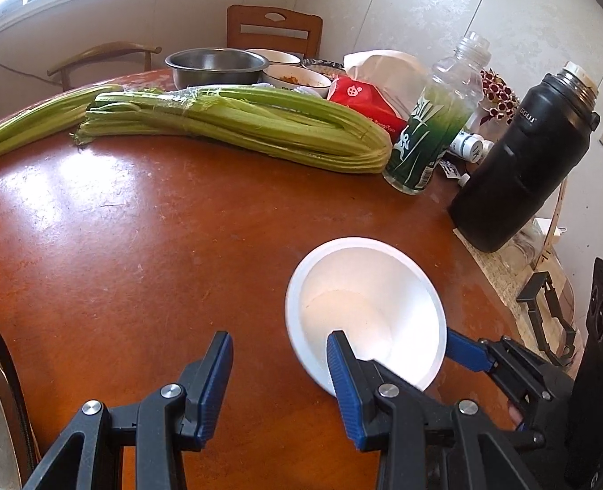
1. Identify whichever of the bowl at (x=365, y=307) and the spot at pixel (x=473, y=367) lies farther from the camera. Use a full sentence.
Between the spot at pixel (x=473, y=367) and the bowl at (x=365, y=307), the one that lies farther from the camera is the bowl at (x=365, y=307).
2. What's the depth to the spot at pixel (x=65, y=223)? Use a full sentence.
Looking through the camera, the spot at pixel (x=65, y=223) is about 0.18 m away.
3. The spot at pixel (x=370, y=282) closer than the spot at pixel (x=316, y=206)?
yes
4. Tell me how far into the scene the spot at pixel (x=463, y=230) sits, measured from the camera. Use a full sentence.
Seen from the camera, the spot at pixel (x=463, y=230) lies at a depth of 0.33 m.
